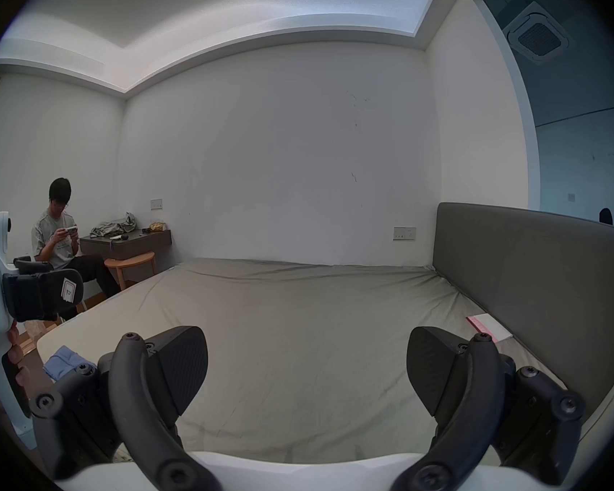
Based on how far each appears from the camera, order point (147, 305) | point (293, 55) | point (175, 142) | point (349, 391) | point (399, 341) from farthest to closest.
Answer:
point (175, 142) > point (293, 55) > point (147, 305) > point (399, 341) > point (349, 391)

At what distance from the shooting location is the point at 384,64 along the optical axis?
111.5cm

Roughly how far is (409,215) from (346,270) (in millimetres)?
616

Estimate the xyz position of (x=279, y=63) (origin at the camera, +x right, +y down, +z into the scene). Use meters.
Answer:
(-0.230, -1.465, 1.217)

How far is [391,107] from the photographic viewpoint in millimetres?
1206

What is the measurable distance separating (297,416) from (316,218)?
48.82 inches

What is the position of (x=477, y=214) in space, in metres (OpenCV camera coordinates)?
(0.895, -0.151, 0.825)

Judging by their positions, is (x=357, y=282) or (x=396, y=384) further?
(x=357, y=282)

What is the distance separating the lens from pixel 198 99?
1.354 metres

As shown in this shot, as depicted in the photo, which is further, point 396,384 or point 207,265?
point 207,265

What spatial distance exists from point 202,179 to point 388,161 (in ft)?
4.808

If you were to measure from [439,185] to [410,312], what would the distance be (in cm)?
101.7

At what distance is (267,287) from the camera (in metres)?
1.137

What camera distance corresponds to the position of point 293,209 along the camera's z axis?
1470 millimetres

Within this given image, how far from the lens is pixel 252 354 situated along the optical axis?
615 millimetres

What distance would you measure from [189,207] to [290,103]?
3.912ft

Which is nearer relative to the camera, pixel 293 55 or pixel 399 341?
pixel 399 341

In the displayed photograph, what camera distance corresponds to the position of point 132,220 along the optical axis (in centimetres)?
158.9

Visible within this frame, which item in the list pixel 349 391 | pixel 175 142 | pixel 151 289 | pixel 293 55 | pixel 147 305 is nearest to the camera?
pixel 349 391

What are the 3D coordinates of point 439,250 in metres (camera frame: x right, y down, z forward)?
(0.944, 0.046, 1.274)

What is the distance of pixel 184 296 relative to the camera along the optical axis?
0.962m

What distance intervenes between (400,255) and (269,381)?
4.190 feet

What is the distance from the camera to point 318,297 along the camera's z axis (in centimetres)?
102.6
